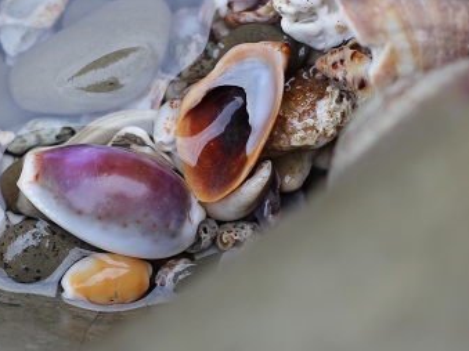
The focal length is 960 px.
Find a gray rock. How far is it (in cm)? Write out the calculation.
Position in the image: (96, 58)
Opposite edges: (15, 101), (170, 18)
Apparent span = √((170 - 15)² + (101 - 18)²) = 176 px
True span ≈ 3.3 cm
Distance = focal length · true span / apparent span = 960 · 3.3 / 176 = 18.0 cm
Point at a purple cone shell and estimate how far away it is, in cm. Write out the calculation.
Position in the image: (112, 199)
Opposite edges: (22, 167), (197, 228)
Apparent span = √((197 - 22)² + (228 - 167)²) = 185 px
True span ≈ 3.2 cm
Distance = focal length · true span / apparent span = 960 · 3.2 / 185 = 16.6 cm
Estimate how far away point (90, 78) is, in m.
0.179
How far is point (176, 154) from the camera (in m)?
0.173
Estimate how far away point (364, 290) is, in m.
0.105
